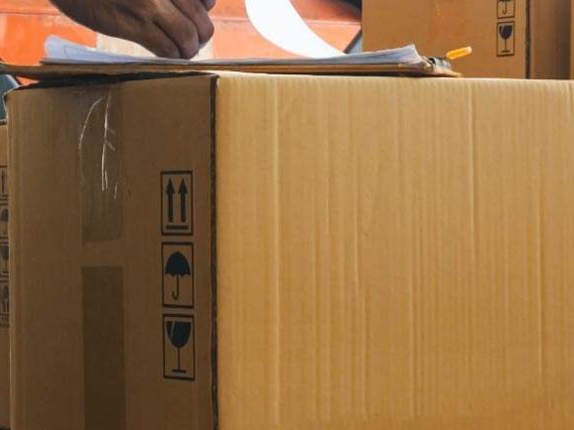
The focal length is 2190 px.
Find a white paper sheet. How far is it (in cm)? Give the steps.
Location: (109, 57)
Endpoints: (44, 54), (419, 60)
Apparent size = √((419 − 44)² + (60 − 54)²) = 375 px
Real size ≈ 27.4 cm
Distance = focal length × real size ÷ apparent size = 2190 × 27.4 ÷ 375 = 160.0 cm
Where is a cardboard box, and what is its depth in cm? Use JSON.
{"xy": [418, 265], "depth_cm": 152.5}
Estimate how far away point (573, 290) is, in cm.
156.9
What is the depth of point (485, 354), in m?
1.539
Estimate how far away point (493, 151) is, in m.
1.550
